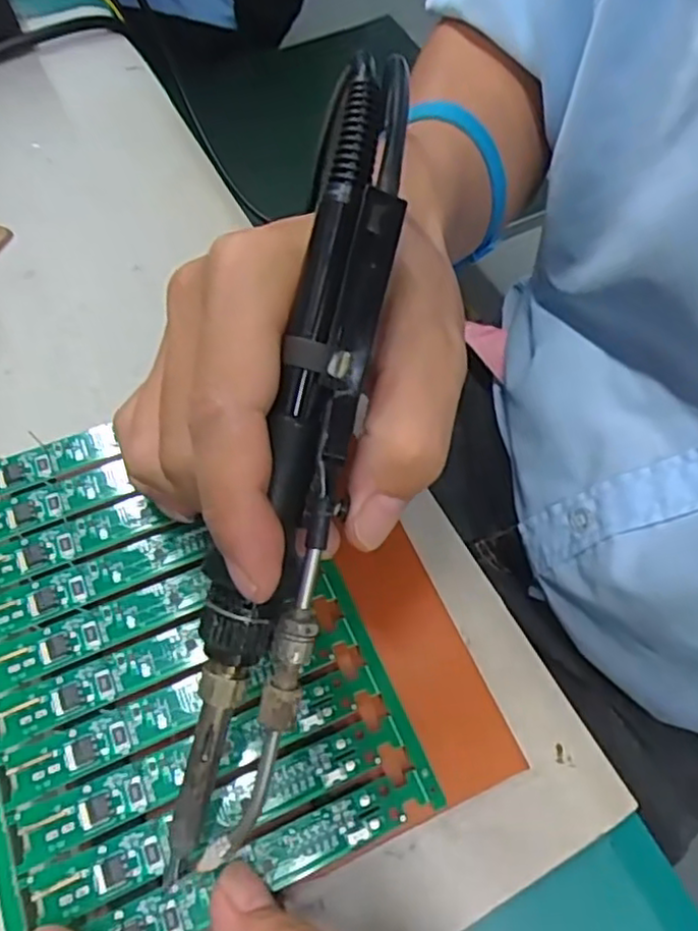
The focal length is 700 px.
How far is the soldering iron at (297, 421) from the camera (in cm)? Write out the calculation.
Opposite edges: (375, 62), (203, 869)
Real size across the line of sight: about 21.2 cm
Size in the image = sqrt((375 - 203)^2 + (869 - 62)^2) = 825 px
Depth = focal length * real size / size in the image = 700 * 21.2 / 825 = 18.0 cm
